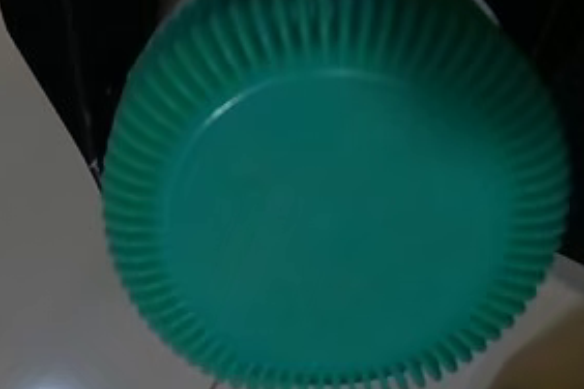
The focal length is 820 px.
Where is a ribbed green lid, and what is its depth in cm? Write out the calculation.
Position in the image: (336, 170)
Endpoints: (158, 332), (497, 31)
Size in pixels = √((497 − 158)² + (332 − 31)²) = 453 px
Physical size ≈ 3.6 cm
Depth = focal length × physical size ÷ size in pixels = 820 × 3.6 ÷ 453 = 6.5 cm
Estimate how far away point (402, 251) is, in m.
0.065
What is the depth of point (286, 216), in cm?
6.4
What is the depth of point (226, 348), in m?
0.071
